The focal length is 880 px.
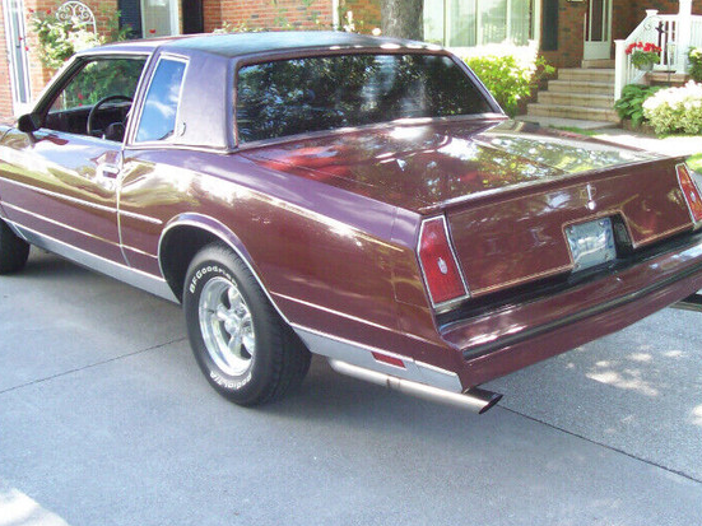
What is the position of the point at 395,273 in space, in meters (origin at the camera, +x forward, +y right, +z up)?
(3.24, 0.16, -0.04)

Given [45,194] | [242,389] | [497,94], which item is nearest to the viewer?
[242,389]

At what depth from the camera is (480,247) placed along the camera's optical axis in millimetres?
3331

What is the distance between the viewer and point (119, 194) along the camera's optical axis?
4.70m

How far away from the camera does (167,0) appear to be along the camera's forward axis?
15.7 meters

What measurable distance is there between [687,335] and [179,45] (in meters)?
3.27

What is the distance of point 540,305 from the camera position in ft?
11.2

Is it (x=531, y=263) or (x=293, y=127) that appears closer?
(x=531, y=263)

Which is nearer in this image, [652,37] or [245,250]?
[245,250]

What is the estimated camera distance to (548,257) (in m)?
3.51

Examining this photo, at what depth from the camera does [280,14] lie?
14199mm

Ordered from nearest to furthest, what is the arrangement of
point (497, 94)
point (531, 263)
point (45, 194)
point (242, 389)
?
1. point (531, 263)
2. point (242, 389)
3. point (45, 194)
4. point (497, 94)

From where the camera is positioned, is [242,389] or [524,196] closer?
[524,196]

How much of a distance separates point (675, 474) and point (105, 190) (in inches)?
126

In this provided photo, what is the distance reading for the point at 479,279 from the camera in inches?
130

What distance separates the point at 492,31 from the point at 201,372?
1189 cm

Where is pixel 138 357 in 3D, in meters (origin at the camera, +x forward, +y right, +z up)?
(4.97, -1.19, -0.53)

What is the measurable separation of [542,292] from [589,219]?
1.41 ft

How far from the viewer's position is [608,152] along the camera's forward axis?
4186 mm

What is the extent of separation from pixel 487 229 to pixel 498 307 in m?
0.30

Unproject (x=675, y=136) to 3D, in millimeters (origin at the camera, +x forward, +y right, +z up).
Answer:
(12262, 4578, 1777)

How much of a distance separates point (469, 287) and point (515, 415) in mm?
1083

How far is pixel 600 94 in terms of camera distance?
1472 centimetres
